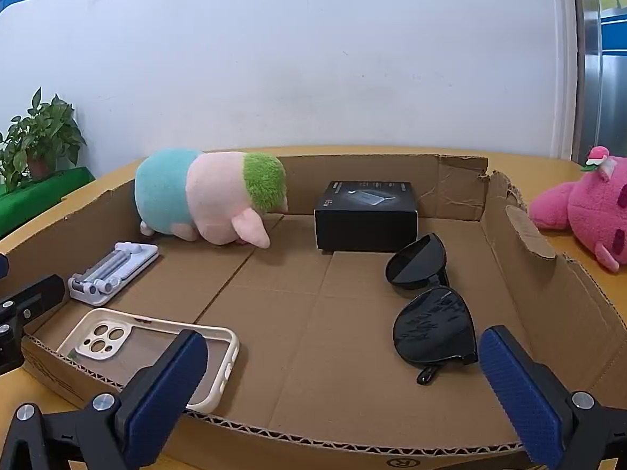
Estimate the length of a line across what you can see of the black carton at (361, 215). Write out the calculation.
Actual size ≈ 9.7 cm
Opposite edges: (314, 215), (417, 217)
Size in the image = √((417 - 314)² + (217 - 215)²) = 103 px
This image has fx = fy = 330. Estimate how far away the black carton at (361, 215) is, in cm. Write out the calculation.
Depth = focal length × actual size / size in the image = 330 × 9.7 / 103 = 31.1 cm
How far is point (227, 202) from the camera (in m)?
0.302
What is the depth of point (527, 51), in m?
0.684
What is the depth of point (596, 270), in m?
0.282
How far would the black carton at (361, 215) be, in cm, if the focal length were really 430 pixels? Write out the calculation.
Depth = focal length × actual size / size in the image = 430 × 9.7 / 103 = 40.5 cm
